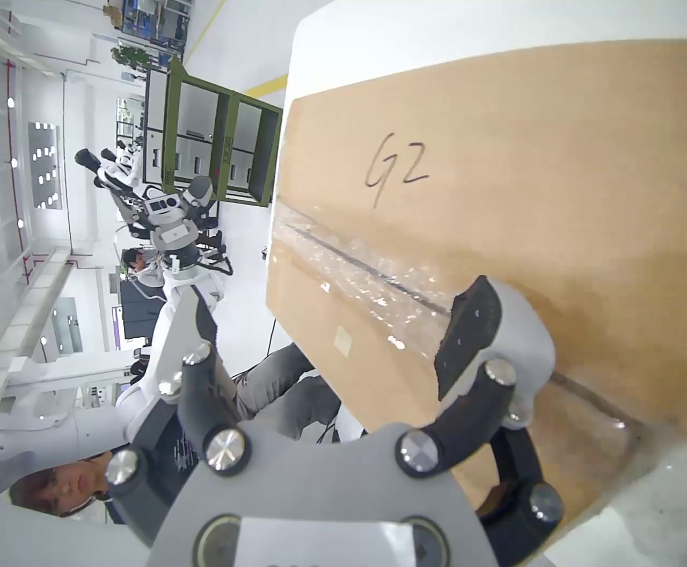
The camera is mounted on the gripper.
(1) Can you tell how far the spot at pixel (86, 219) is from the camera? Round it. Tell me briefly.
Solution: Roughly 15 feet.
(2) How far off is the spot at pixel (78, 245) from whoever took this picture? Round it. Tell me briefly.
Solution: About 16 feet from the camera.
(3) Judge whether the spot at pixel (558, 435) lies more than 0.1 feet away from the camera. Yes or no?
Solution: yes
